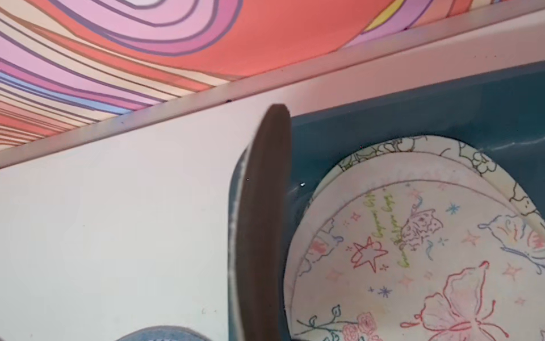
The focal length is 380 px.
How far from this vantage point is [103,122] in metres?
0.426

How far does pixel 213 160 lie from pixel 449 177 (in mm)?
204

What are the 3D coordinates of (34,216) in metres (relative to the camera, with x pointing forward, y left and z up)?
(0.392, 0.237, -0.042)

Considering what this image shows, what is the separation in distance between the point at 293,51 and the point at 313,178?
0.451 ft

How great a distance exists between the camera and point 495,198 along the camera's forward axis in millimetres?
272

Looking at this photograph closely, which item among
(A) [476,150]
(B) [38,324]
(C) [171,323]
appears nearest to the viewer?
(A) [476,150]

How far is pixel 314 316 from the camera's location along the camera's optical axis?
28.1 cm

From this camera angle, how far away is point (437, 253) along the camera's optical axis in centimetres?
27.0

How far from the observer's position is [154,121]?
408 mm

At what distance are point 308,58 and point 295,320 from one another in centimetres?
23.9

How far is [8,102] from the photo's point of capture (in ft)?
1.314

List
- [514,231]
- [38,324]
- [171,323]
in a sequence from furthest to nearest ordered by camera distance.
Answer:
1. [38,324]
2. [171,323]
3. [514,231]

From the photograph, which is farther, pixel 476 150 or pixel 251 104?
pixel 251 104

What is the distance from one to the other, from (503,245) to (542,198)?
0.159 feet

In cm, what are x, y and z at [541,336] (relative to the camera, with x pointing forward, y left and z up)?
(23.9, -16.8, -9.5)

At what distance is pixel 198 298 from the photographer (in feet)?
1.042

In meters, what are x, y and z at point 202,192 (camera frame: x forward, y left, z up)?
(0.353, 0.063, -0.017)

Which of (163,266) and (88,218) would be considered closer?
(163,266)

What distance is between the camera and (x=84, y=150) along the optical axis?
0.408 metres

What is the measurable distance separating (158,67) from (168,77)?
0.049 feet

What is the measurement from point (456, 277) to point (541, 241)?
0.062 meters

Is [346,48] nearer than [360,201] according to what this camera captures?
No

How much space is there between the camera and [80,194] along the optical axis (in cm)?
38.8
